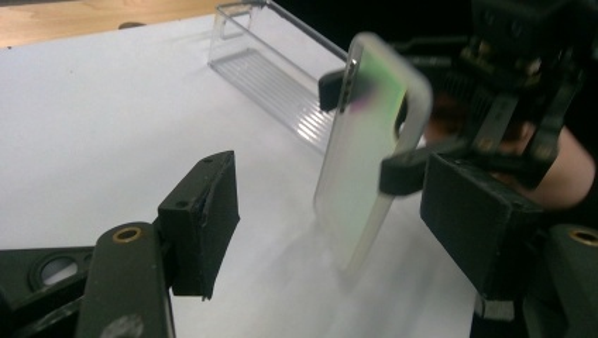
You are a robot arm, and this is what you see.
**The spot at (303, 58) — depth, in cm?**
48.2cm

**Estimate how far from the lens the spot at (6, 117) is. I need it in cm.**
24.5cm

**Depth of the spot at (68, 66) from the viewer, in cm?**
30.2cm

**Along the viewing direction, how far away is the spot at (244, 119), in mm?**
346mm

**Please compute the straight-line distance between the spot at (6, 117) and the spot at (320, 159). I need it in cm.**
28.3cm

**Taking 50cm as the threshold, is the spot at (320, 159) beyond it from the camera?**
no

